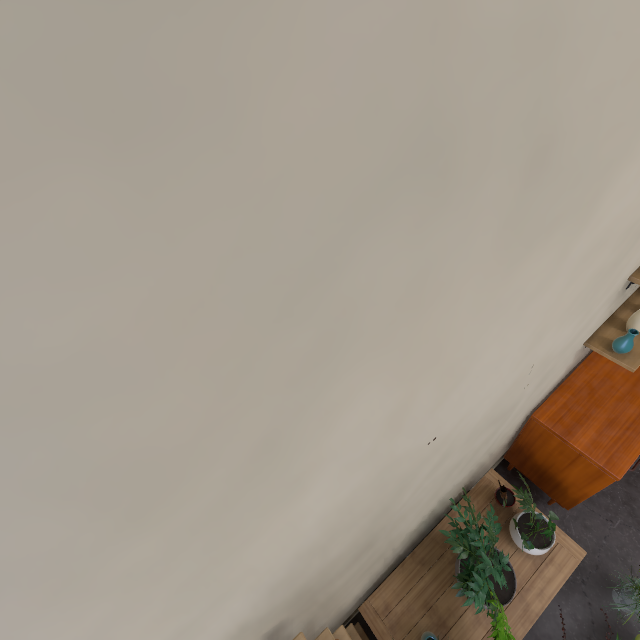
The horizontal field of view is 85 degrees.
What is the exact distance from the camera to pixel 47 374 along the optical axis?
0.162 meters

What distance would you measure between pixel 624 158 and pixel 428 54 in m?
0.487

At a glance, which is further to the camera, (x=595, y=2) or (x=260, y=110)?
(x=595, y=2)

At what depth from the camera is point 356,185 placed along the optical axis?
0.214 meters

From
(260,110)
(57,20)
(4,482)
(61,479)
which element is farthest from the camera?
(61,479)

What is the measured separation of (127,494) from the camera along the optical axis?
0.794 feet

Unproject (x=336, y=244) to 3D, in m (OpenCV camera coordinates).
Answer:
(0.011, -0.050, 0.232)

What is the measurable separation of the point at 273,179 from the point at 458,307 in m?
0.317

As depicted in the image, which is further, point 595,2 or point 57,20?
point 595,2

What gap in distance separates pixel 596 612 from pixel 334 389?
257.8 cm

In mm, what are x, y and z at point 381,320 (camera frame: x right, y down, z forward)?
(57, 0, 325)

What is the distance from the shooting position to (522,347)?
78.7cm

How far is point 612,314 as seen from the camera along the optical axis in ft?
5.268

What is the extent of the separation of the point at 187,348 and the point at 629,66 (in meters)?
0.493

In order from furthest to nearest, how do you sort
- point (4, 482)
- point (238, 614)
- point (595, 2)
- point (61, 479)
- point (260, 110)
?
1. point (238, 614)
2. point (595, 2)
3. point (61, 479)
4. point (4, 482)
5. point (260, 110)

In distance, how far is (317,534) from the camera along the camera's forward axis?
60.0 cm

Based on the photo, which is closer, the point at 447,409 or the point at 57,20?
the point at 57,20

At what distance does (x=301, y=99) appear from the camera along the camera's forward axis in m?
0.163

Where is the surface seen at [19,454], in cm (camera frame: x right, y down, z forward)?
(-15.1, 6.8, 17.5)

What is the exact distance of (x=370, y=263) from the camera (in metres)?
0.266

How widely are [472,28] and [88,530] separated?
0.399 metres

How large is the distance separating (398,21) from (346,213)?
0.096 meters

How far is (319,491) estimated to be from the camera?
483 millimetres
